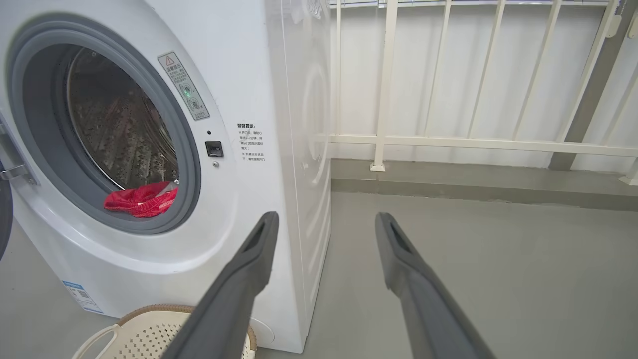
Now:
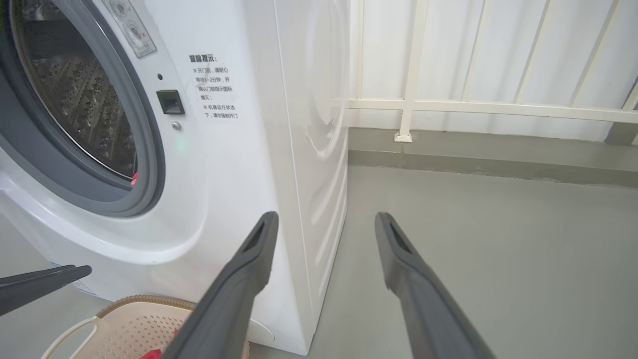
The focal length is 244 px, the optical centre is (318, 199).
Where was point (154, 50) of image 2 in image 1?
[208, 116]
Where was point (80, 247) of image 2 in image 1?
[104, 262]
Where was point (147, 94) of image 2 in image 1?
[196, 142]
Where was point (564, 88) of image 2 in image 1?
[508, 125]
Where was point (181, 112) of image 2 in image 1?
[221, 155]
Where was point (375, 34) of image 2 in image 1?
[351, 81]
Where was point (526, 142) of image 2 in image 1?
[482, 170]
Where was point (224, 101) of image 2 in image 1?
[256, 150]
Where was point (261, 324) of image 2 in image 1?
[262, 322]
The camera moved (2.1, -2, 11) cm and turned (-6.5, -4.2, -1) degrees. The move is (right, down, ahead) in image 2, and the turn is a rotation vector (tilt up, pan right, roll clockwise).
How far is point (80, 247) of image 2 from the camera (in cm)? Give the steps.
Match in image 1: (104, 262)
Lens distortion: too large to triangulate
Depth ≈ 42.1 cm
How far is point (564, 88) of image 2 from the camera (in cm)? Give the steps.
Match in image 1: (508, 125)
Lens distortion: too large to triangulate
Depth ≈ 92.4 cm
